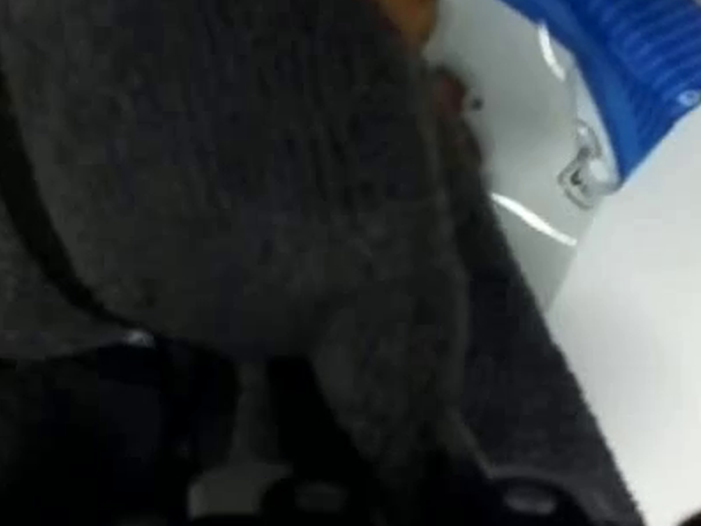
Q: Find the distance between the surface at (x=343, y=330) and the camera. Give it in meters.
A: About 0.144 m
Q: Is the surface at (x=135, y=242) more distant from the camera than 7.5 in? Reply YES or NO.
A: NO
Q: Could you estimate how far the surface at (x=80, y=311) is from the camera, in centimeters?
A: About 14.0 cm
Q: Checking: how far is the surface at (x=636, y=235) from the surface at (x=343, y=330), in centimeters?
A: About 10.6 cm
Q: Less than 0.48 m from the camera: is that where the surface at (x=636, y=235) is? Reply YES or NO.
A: YES
